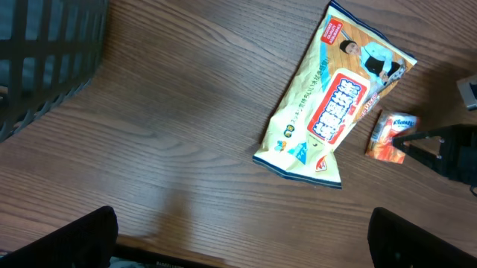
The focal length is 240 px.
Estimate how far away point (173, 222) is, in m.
0.384
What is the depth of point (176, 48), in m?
0.301
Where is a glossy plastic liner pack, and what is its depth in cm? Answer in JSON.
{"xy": [353, 67], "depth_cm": 30.2}
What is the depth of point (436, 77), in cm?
36.0
